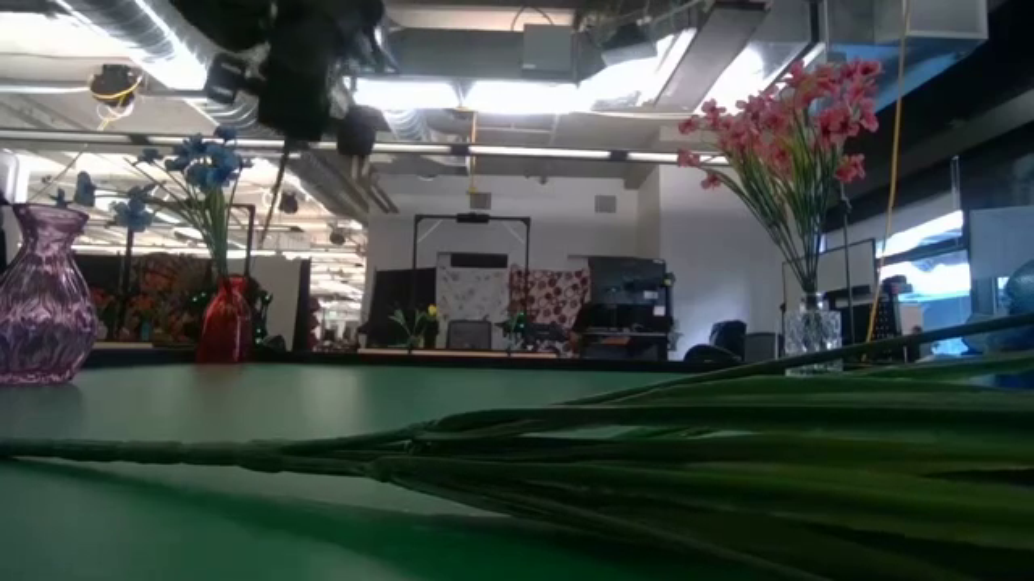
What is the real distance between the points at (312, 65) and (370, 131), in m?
0.135
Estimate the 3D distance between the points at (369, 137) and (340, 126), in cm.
3.6
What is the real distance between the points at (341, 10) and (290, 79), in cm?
9.6
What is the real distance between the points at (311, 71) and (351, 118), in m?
0.124
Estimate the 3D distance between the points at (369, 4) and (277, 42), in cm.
10.9
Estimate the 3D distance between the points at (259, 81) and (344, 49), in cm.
12.1
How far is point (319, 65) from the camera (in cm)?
50.9
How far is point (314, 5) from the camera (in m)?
0.516
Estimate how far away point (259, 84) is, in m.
0.594
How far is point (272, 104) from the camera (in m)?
0.585
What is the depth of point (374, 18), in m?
0.560
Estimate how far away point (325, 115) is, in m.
0.621
